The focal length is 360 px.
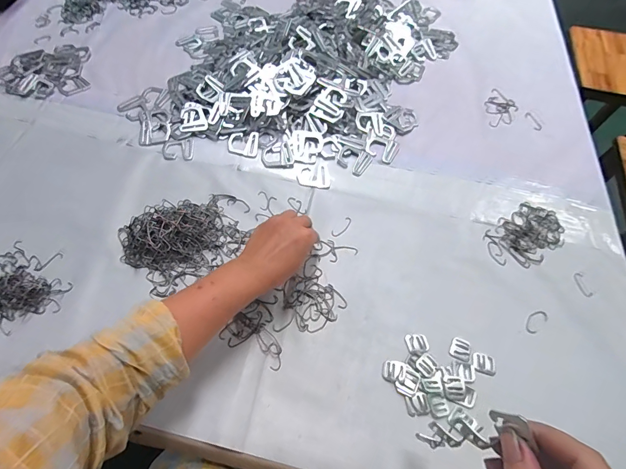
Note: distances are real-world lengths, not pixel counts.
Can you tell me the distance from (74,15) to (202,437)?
88.3 cm

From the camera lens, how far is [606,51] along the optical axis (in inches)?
44.34

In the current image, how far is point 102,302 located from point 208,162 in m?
0.270

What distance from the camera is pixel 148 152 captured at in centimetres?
57.5

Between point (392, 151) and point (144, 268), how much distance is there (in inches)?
17.19

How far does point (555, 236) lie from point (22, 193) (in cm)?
80.1

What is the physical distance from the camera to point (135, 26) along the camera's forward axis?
74.0 cm

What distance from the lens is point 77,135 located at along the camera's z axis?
0.572 metres

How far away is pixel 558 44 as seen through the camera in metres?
0.816

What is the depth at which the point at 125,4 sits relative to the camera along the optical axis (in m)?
0.774

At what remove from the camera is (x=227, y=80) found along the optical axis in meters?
0.630

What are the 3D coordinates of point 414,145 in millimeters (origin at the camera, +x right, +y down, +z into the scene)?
(170, -152, 640)

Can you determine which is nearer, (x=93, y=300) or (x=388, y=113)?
(x=93, y=300)

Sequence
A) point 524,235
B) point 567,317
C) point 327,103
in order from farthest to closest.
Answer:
point 327,103
point 524,235
point 567,317

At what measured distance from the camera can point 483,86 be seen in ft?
2.414

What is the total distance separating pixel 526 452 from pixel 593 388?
12.91 inches

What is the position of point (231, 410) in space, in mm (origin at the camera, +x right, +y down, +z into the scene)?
(-93, 199, 400)

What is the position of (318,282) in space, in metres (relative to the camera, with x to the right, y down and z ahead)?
(0.005, 0.065, 0.494)

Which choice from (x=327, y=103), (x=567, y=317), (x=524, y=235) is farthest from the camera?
(x=327, y=103)

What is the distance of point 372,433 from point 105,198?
0.479 metres

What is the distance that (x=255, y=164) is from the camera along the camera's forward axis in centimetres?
58.7

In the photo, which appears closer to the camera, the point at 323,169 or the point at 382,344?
the point at 382,344

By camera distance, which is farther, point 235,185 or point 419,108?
point 419,108
